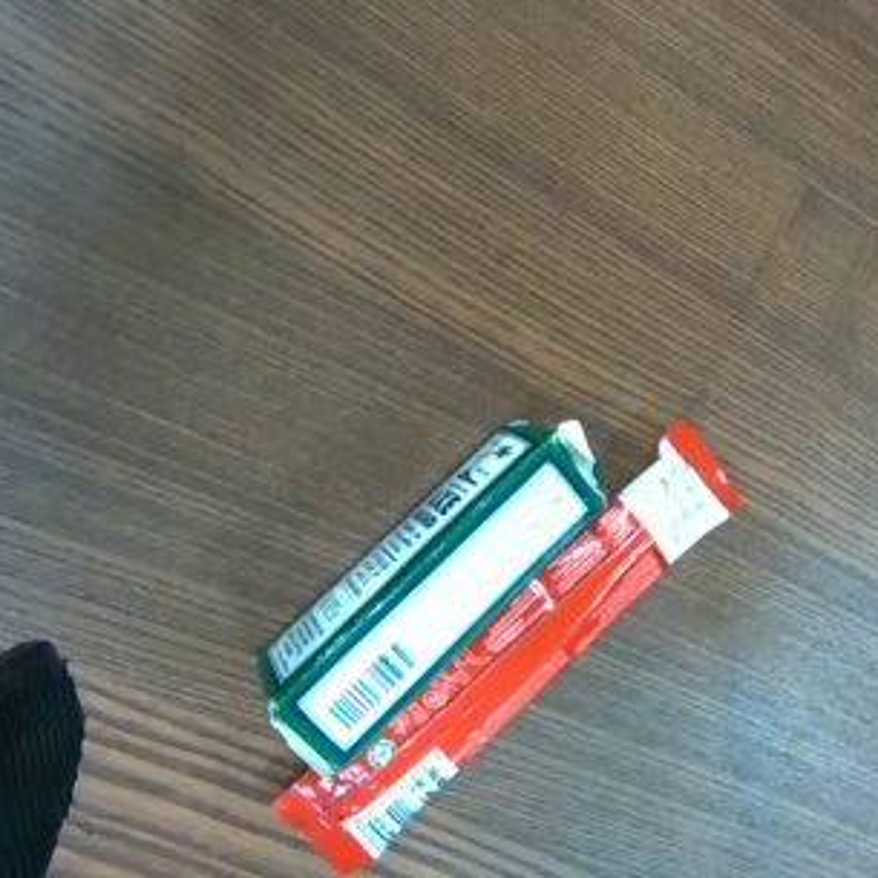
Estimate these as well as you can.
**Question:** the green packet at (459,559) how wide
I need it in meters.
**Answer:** around 0.033 meters

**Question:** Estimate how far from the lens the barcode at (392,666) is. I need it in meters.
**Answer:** around 0.223 meters

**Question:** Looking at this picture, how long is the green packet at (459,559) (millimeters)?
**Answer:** around 101 millimeters

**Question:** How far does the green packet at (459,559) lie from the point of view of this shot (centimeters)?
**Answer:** around 22.9 centimeters

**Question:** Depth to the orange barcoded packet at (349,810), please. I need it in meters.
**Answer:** around 0.247 meters

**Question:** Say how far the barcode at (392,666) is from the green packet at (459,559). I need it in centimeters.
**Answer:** around 2.9 centimeters

